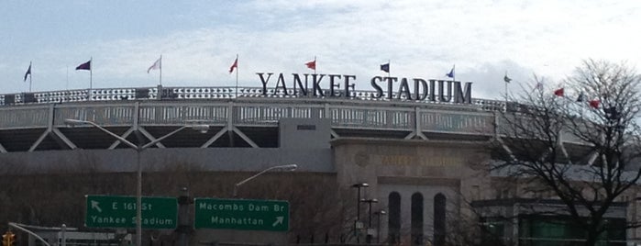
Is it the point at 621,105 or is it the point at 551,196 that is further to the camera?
the point at 551,196

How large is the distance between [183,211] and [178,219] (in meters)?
0.91

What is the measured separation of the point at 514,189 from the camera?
74.2 m

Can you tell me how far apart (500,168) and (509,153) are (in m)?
0.79

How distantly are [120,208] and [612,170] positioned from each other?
21440mm

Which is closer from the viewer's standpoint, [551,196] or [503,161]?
[503,161]

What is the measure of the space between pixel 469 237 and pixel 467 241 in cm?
485

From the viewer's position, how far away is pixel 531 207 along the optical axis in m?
63.2

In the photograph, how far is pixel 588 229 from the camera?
58906mm

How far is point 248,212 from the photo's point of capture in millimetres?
64875

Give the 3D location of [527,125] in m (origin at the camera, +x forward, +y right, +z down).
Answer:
(65.19, 9.19, 0.10)

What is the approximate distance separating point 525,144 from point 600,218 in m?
4.50

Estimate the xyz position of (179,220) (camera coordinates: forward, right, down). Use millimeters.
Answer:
(57656, -5539, 3830)

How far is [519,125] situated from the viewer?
61.9 metres

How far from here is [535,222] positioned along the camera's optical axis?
67.8 m

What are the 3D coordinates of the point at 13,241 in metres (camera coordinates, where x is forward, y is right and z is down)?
(68.44, -14.30, 5.53)

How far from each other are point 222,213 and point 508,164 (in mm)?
13095

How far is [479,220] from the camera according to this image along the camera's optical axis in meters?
66.6

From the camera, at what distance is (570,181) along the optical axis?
72.8m

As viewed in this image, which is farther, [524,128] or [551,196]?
[551,196]

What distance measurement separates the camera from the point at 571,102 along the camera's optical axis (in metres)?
60.6
